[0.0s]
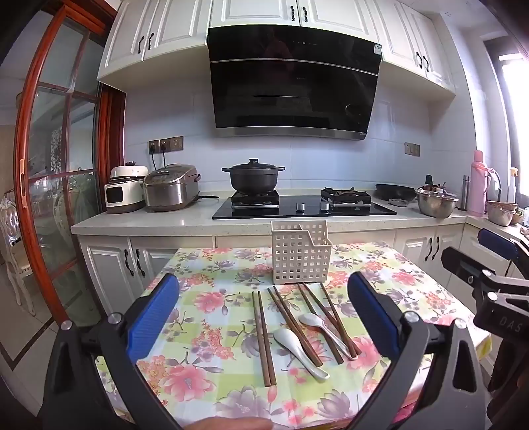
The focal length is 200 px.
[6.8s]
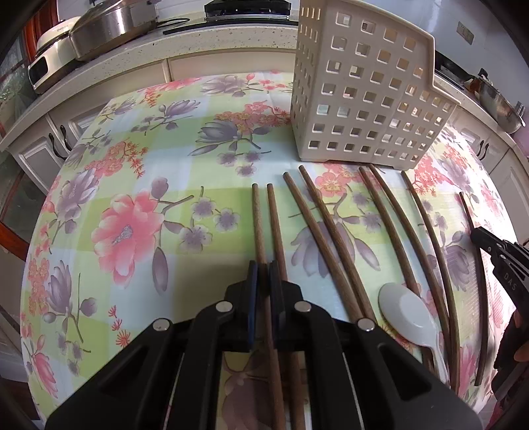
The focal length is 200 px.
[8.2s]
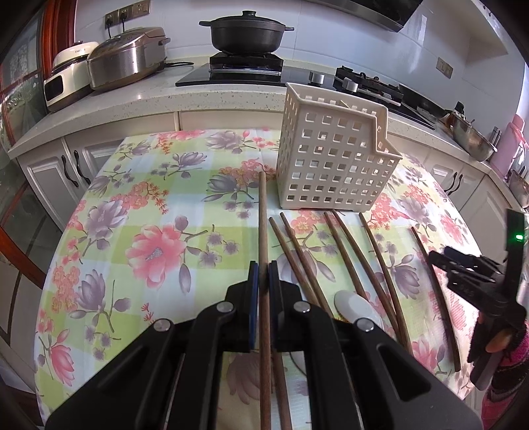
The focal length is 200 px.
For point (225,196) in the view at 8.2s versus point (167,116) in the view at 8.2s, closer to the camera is point (225,196) in the view at 8.2s.
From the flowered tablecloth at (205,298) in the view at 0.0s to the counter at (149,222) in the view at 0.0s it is 0.478 m.
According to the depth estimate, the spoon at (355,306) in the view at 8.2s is 0.173 m from the camera.
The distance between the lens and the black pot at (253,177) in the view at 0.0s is 0.867 m.
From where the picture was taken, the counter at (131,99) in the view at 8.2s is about 0.318 m away.
